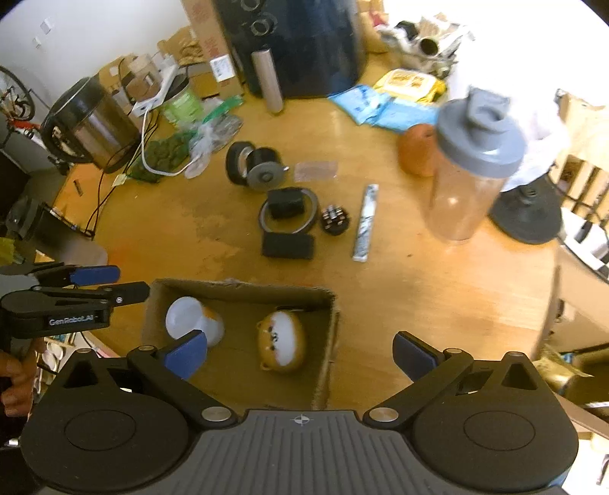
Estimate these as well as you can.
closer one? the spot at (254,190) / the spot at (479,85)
spot at (479,85)

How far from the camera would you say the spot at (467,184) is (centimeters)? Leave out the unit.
22.7

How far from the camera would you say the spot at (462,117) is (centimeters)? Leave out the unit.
19.1

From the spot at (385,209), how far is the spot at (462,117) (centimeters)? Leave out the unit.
19.6

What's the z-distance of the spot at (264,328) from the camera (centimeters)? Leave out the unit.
30.9

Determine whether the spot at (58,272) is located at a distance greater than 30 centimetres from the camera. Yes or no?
no

